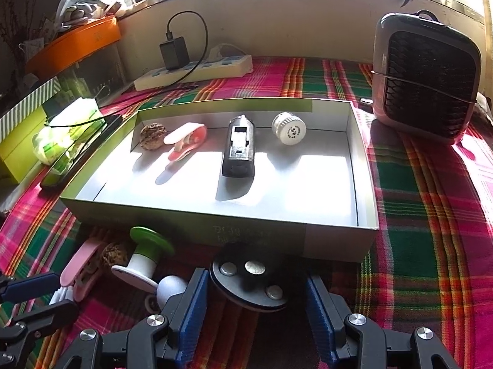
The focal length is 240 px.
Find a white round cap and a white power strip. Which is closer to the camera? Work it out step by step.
White round cap: pixel (288, 128), depth ≈ 19.6 cm
White power strip: pixel (224, 69), depth ≈ 36.2 cm
Compare the depths: 19.6 < 36.2
Closer to the camera: white round cap
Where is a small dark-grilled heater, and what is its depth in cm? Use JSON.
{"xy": [425, 75], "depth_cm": 15.0}
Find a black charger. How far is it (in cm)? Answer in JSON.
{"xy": [174, 52], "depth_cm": 37.2}
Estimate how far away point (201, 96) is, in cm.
32.3
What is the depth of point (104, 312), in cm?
13.0
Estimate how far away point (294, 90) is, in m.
0.305
